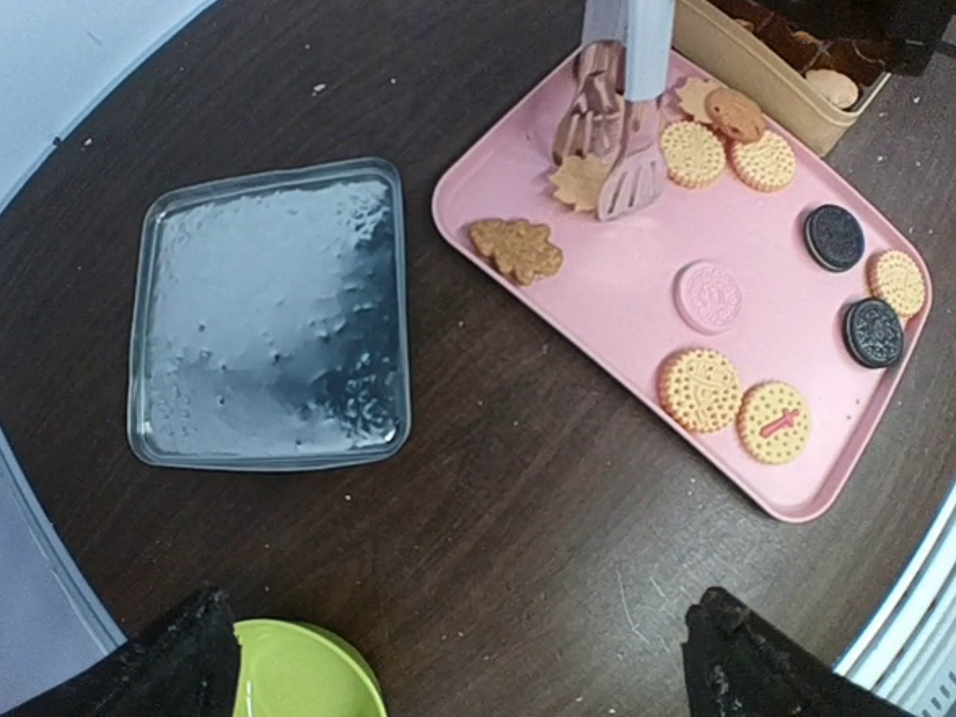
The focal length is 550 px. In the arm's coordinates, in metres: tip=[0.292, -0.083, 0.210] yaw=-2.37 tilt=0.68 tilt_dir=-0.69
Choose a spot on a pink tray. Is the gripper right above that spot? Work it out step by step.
Pink tray: at (609, 300)
Spot straight below the gripper: (494, 532)
Gap right in the picture ≈ 0.068 m
Gap up in the picture ≈ 0.129 m
Picture right, in the arm's axes = (cos(yaw), sin(yaw)) = (cos(-2.37), sin(-2.37)) = (-0.717, -0.697)
Picture up, in the arm's axes = (-sin(yaw), cos(yaw)) = (0.697, -0.717)
Move = gap right × picture right + gap up × picture up = 0.068 × (-0.717, -0.697) + 0.129 × (0.697, -0.717) = (0.041, -0.140) m
Goal = tip + move = (0.292, -0.083) + (0.041, -0.140) = (0.333, -0.223) m
Length of the move = √(0.041² + (-0.140)²) = 0.146 m
Lined up (within 0.02 m)? 0.146 ≥ 0.02, so no
